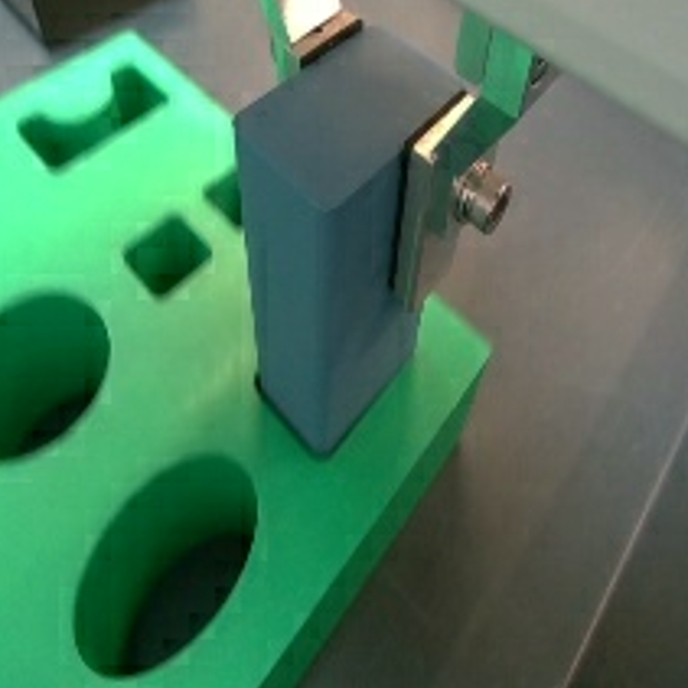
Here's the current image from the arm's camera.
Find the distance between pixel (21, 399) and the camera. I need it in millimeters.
199 mm
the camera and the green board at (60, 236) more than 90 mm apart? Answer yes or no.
yes
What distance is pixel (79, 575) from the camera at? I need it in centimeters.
13.9 cm
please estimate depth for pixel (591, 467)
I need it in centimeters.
22.0 cm
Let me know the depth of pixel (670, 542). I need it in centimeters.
19.0 cm
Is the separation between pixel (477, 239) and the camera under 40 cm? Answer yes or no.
yes
